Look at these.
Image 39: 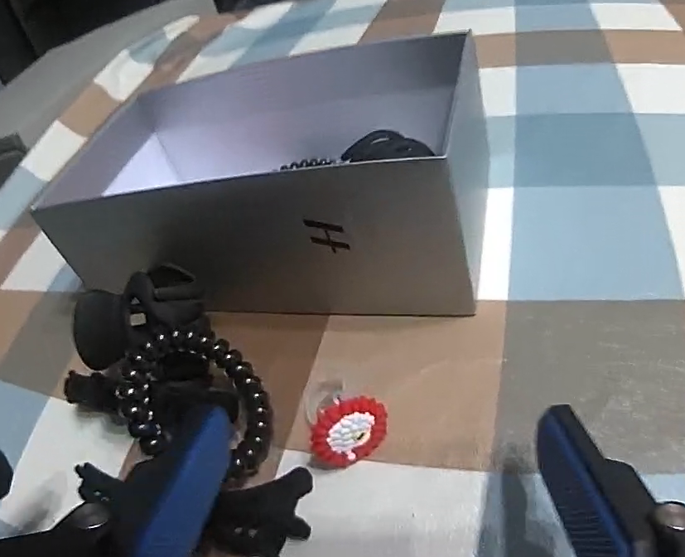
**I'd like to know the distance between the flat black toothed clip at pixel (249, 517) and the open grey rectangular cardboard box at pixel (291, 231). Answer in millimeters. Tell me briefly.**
87 millimeters or so.

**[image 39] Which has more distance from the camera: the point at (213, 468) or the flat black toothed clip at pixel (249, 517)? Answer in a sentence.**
It would be the flat black toothed clip at pixel (249, 517).

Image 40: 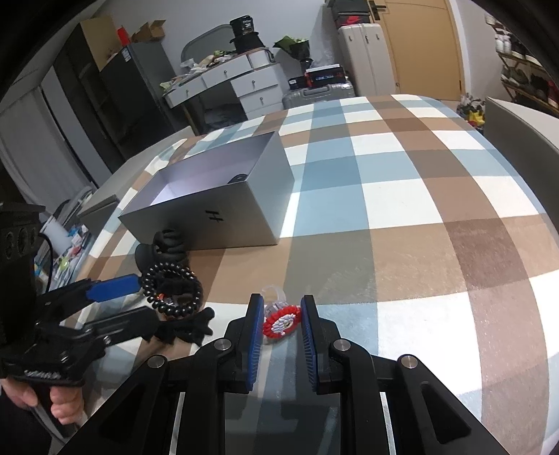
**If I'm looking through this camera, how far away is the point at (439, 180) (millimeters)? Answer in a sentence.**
It's about 175 millimeters away.

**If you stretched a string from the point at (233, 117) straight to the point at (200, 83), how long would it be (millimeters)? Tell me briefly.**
Around 462 millimeters, point to point.

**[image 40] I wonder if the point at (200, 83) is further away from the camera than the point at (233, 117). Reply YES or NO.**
NO.

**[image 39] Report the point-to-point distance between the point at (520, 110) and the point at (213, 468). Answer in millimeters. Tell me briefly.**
Approximately 229 millimeters.

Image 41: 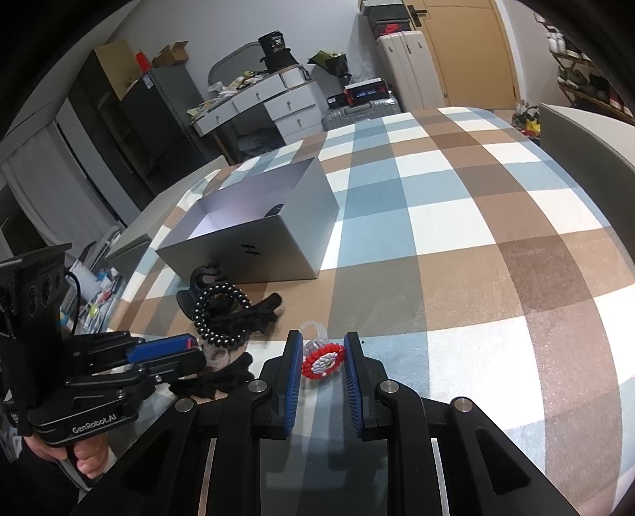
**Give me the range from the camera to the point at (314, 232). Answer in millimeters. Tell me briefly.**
Looks like 192 millimeters.

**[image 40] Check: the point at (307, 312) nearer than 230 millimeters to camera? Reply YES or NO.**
YES.

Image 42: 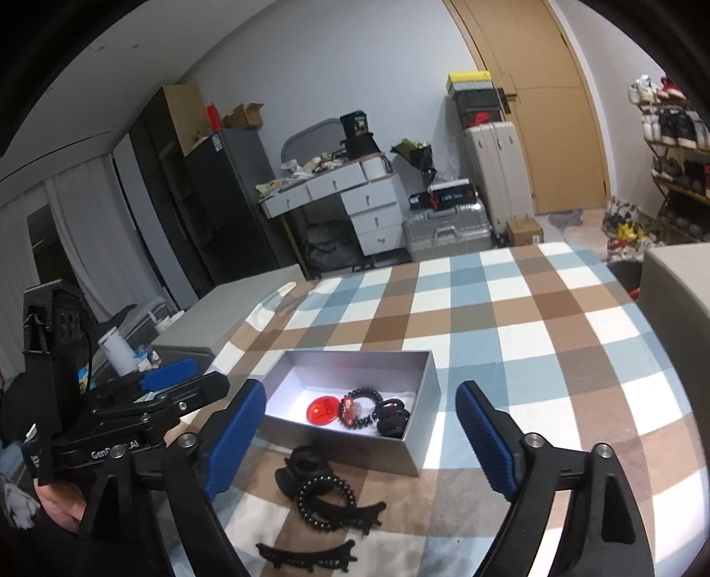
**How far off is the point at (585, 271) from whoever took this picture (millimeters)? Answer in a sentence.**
The depth is 332 millimeters.

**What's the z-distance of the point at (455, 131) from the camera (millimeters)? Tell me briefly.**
Maybe 1582 millimeters.

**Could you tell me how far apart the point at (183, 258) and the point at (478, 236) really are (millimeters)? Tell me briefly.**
2713 millimeters or so.

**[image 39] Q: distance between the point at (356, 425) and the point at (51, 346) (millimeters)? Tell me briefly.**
Looks like 178 millimeters.

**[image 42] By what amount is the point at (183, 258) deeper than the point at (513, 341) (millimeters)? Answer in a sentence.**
It's 2113 millimeters deeper.

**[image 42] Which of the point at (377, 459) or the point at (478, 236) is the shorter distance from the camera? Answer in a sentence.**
That would be the point at (377, 459).

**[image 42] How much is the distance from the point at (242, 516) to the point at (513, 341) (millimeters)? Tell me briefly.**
Best guess: 355 millimeters.

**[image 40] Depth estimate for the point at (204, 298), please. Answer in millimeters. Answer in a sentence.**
I'd estimate 168 millimeters.

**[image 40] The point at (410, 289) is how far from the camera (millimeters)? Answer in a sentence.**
The camera is 118 millimeters from the point at (410, 289).

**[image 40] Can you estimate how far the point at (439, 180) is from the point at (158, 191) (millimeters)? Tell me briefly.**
Approximately 333 millimeters.

